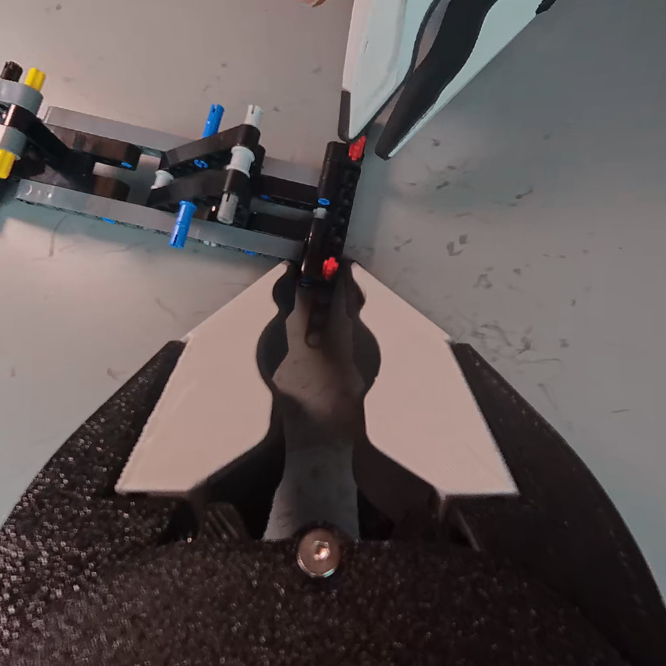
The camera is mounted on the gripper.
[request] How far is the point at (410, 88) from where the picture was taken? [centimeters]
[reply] about 13.0 centimeters
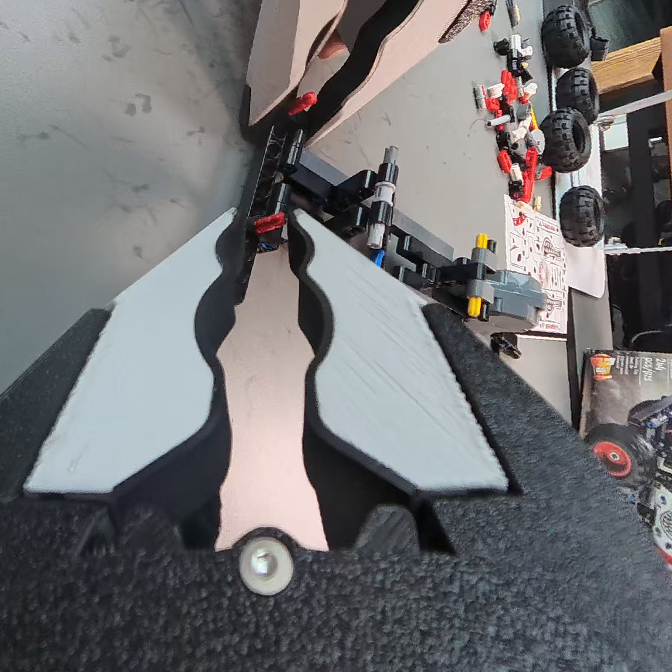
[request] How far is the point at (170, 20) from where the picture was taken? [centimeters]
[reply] about 13.8 centimeters
